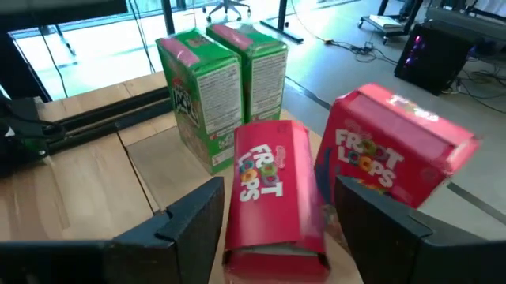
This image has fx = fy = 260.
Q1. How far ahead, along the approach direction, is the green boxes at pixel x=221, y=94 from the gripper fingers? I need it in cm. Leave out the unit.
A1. 11.0

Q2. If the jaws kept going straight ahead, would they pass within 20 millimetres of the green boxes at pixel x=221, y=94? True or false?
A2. false

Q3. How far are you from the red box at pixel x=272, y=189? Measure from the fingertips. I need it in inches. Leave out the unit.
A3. 0.4

